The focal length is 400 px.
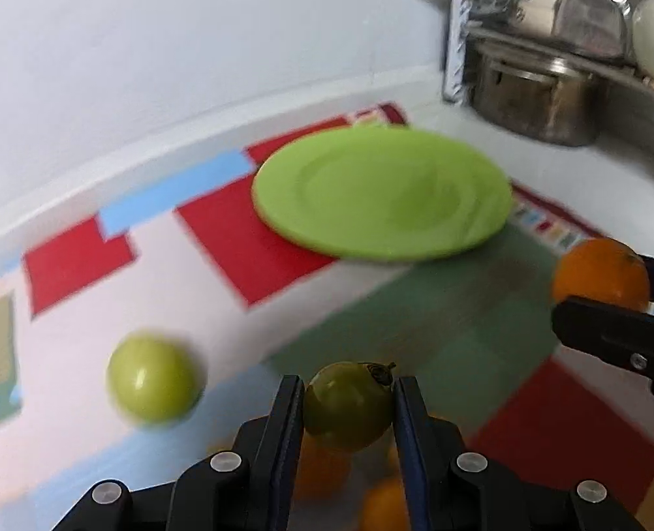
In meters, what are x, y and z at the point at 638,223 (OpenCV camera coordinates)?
(0.311, -0.047, 0.312)

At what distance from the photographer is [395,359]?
0.715 feet

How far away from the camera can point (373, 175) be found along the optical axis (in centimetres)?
36.4

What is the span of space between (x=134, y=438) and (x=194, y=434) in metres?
0.04

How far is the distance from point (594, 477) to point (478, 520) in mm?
152

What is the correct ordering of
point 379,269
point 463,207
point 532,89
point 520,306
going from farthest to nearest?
1. point 532,89
2. point 463,207
3. point 379,269
4. point 520,306

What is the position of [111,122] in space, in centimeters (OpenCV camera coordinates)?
(-19.8, -13.2, 31.5)

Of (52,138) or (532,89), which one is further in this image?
(532,89)

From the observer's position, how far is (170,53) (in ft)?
1.03

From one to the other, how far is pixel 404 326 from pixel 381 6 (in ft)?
1.30

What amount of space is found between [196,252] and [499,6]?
1.774 feet

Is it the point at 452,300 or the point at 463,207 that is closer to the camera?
the point at 452,300

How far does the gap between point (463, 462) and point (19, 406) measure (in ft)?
0.88

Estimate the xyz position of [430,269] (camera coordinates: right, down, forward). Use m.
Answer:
(0.072, 0.002, 0.272)

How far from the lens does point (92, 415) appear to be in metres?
0.19

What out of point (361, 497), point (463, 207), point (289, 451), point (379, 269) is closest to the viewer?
point (289, 451)

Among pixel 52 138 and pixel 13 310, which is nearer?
pixel 13 310

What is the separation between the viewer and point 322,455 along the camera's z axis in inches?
5.75

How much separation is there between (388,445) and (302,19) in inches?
15.89

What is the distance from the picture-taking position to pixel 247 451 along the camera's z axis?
0.09 meters

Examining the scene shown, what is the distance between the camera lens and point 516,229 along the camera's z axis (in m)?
0.30

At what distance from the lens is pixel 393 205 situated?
1.076 ft

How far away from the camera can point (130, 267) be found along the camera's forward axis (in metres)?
0.29
